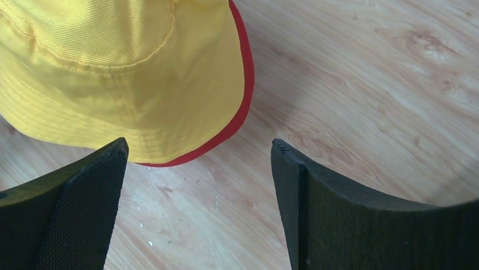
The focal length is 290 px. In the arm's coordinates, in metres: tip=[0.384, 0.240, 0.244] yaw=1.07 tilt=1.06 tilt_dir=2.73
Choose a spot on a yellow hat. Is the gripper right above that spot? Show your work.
Yellow hat: at (105, 50)
Where the gripper would land: (235, 156)
Error right in the picture ≈ -0.037 m
Error up in the picture ≈ 0.041 m
Picture right, in the arm's axes = (cos(yaw), sin(yaw)) = (cos(1.07), sin(1.07)) = (0.480, 0.877)
Picture up, in the arm's axes = (-sin(yaw), cos(yaw)) = (-0.877, 0.480)
Move = error right · picture right + error up · picture up = -0.037 · (0.480, 0.877) + 0.041 · (-0.877, 0.480) = (-0.054, -0.013) m
Goal = tip + move = (0.384, 0.240) + (-0.054, -0.013) = (0.330, 0.227) m
Length of the move = √((-0.054)² + (-0.013)²) = 0.056 m
Lined up (within 0.02 m)? 0.056 ≥ 0.02, so no
